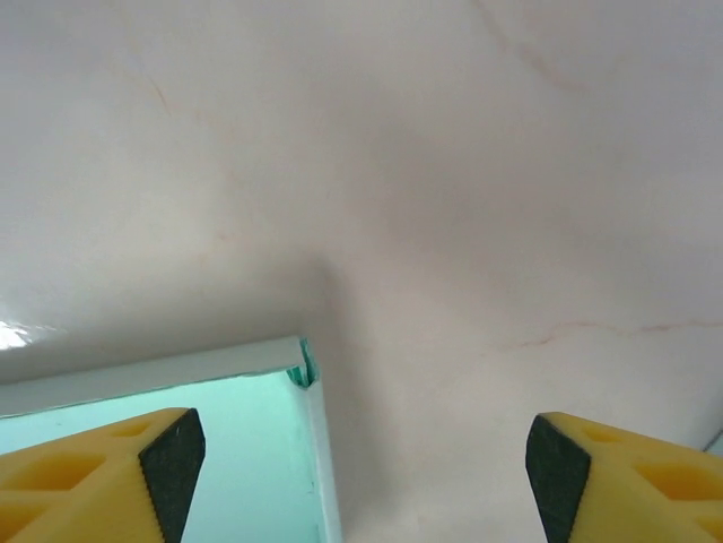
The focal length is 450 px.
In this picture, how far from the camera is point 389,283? The distance between the lens and point 389,283 is 176 mm.
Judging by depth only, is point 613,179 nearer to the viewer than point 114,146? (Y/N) N.
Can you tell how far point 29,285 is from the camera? The camera sees point 29,285 at a depth of 148 mm.
